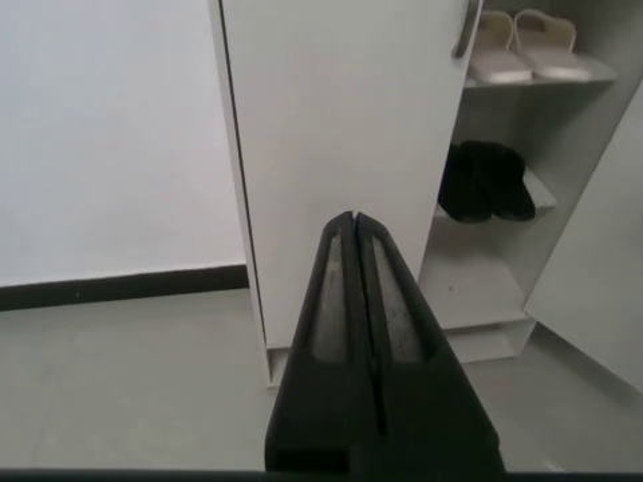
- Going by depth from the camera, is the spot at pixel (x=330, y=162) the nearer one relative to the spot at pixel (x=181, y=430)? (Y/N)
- Y.
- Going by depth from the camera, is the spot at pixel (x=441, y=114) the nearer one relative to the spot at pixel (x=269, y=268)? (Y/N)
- Y.
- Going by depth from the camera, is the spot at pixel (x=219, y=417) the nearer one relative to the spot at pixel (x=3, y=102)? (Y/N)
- N.
